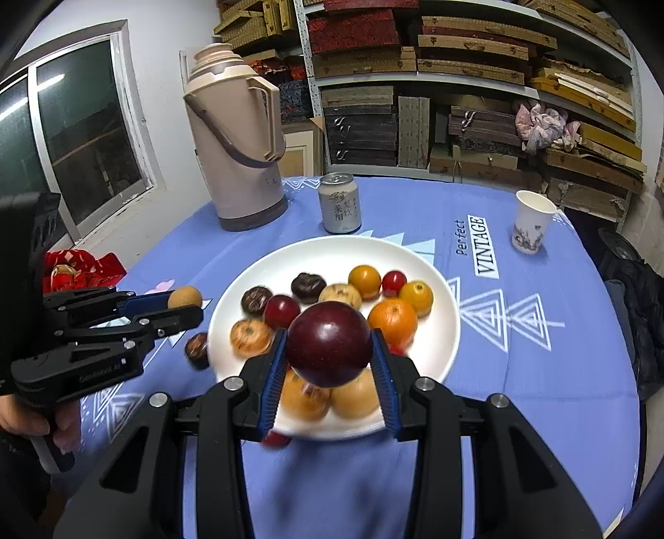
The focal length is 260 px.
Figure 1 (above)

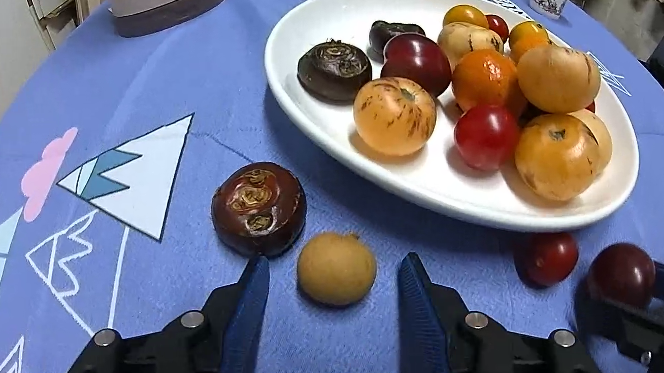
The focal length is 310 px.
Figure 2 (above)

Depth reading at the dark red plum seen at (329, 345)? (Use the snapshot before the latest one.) approximately 101 millimeters
